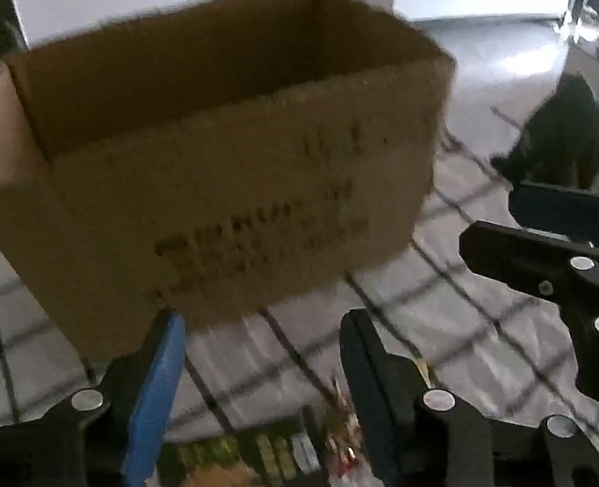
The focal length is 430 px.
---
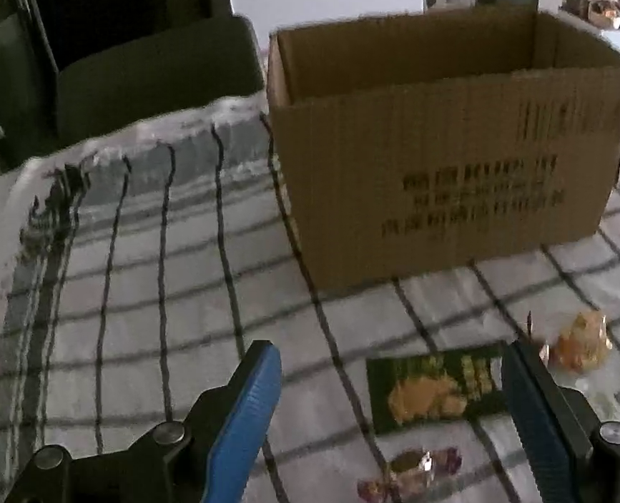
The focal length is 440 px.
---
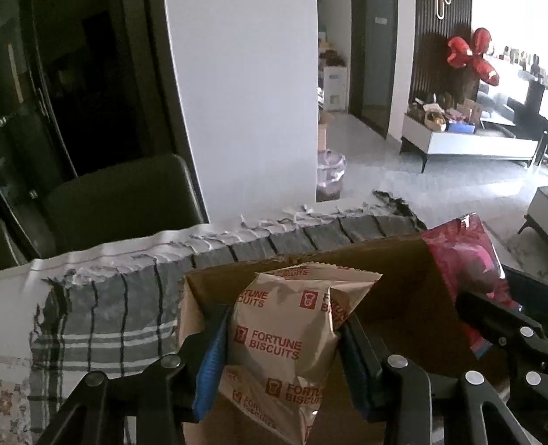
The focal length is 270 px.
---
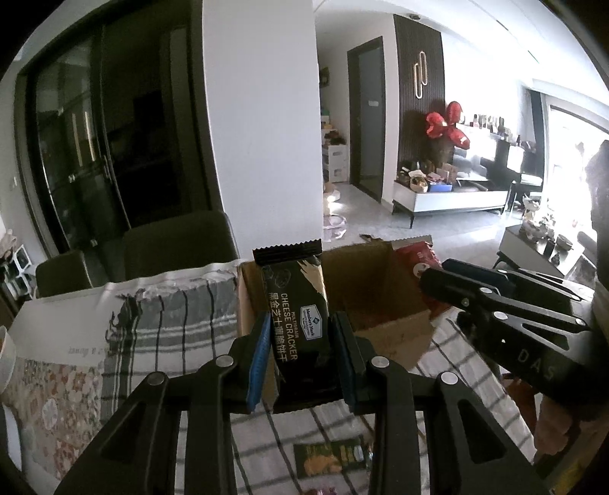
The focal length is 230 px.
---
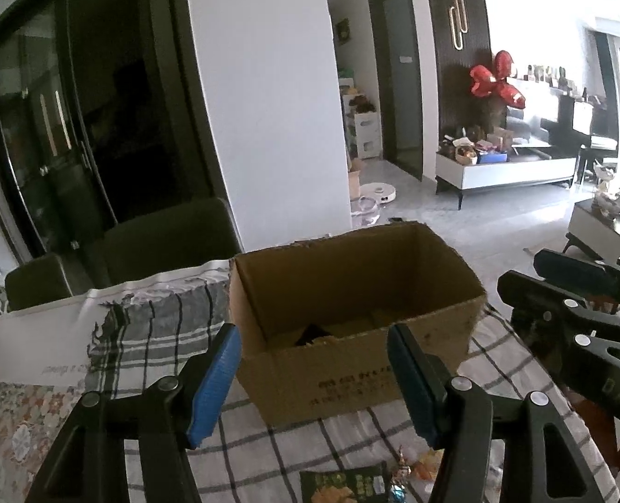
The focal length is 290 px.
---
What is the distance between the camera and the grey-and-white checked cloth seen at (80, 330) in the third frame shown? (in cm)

30.8 centimeters

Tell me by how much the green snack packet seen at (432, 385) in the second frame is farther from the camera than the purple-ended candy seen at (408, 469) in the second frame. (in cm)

3.6 centimeters

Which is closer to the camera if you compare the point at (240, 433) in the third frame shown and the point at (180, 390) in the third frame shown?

The point at (180, 390) in the third frame shown

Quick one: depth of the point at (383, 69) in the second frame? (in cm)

33.7 centimeters

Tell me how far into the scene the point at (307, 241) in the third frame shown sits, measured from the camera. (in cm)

42.4 centimeters

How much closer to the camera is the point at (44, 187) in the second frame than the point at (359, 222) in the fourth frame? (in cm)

176.4 centimeters

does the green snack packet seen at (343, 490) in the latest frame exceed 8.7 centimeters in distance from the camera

Yes

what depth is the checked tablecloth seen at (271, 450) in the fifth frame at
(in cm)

25.9 centimeters

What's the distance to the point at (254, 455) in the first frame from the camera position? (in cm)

20.0 centimeters

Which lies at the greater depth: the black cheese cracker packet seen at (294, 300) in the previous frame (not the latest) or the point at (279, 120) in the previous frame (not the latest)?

The point at (279, 120) in the previous frame (not the latest)

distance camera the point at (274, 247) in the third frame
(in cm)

42.0 centimeters

